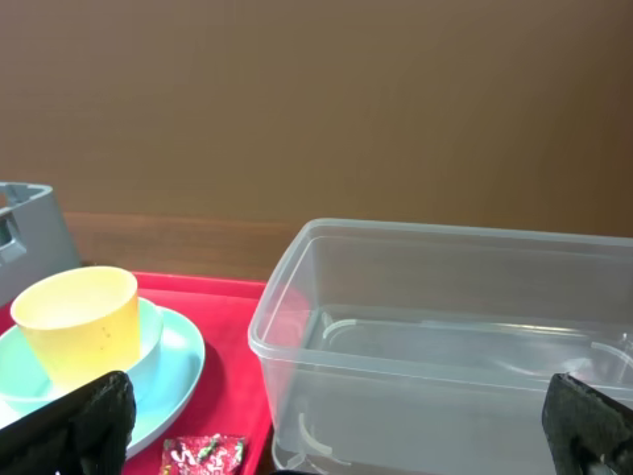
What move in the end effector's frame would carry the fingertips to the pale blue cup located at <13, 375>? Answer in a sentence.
It's 23.1 cm to the left, 14.3 cm down and 15.8 cm forward.
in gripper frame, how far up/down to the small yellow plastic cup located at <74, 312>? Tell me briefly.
It's 9.5 cm down in the gripper's frame.
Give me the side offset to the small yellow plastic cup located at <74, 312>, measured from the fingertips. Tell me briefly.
Should be 18.0 cm to the left.
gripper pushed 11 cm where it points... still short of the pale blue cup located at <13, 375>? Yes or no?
yes
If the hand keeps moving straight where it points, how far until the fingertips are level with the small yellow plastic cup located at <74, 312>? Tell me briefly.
Close to 16.7 cm.
